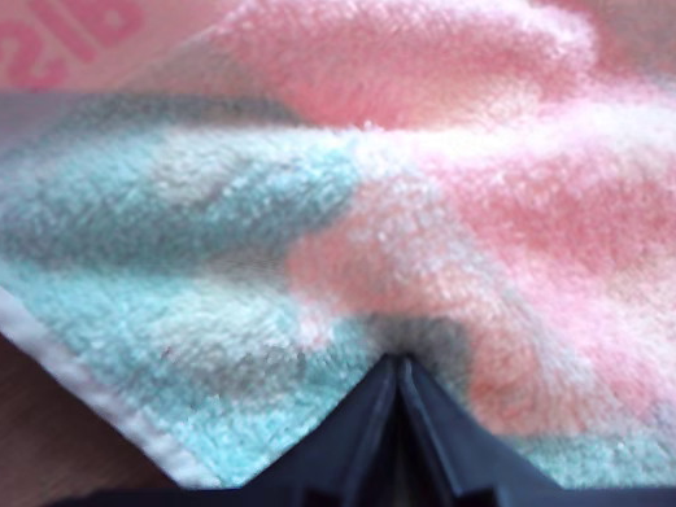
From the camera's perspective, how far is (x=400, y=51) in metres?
0.145

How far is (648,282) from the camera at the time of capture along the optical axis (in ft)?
0.476

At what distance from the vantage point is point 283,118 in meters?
0.140

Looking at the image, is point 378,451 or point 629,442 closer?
point 378,451

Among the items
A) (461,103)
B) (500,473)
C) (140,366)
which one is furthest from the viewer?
(461,103)

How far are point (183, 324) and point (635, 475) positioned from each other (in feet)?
0.344

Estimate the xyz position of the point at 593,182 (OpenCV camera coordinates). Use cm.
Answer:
(6.4, -1.8, 14.3)

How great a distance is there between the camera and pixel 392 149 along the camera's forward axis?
0.454 feet

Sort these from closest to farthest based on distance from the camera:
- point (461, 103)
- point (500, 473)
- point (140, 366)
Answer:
point (500, 473) → point (140, 366) → point (461, 103)

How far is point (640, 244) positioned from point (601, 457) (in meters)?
0.054

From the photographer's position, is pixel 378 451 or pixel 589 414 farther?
pixel 589 414

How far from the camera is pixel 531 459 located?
126 millimetres

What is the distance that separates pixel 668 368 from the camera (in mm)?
139

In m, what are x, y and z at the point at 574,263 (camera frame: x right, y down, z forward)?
(0.058, 0.003, 0.142)

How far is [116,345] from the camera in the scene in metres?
0.124

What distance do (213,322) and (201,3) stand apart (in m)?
0.075

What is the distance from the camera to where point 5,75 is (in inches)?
5.19

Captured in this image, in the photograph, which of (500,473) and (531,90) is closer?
(500,473)

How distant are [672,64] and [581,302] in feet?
0.250

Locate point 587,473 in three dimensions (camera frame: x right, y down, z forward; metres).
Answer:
(0.055, 0.049, 0.127)

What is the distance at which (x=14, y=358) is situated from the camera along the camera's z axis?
0.122 m

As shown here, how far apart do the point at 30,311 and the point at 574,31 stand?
0.483ft

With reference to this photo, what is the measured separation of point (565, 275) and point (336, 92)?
0.234 feet
